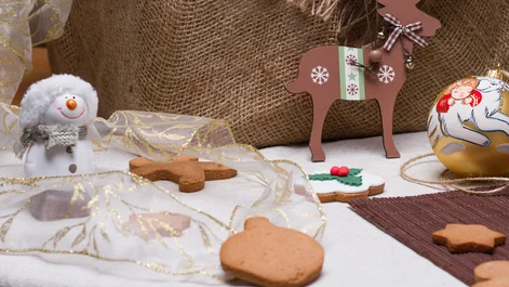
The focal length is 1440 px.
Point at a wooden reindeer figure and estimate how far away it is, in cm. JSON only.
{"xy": [366, 63], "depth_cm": 112.3}
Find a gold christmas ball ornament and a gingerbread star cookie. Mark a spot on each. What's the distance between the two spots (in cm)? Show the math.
Gold christmas ball ornament: at (480, 127), depth ≈ 102.3 cm
Gingerbread star cookie: at (182, 171), depth ≈ 105.4 cm
Difference in the image plane ≈ 21.8 cm
Depth difference = 105.4 - 102.3 = 3.1 cm
Straight-line distance = √(difference in the image plane² + depth difference²) = √(21.8² + 3.1²) = 22.0 cm
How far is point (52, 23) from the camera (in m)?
1.114
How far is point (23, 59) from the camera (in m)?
1.110
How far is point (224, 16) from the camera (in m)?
1.121
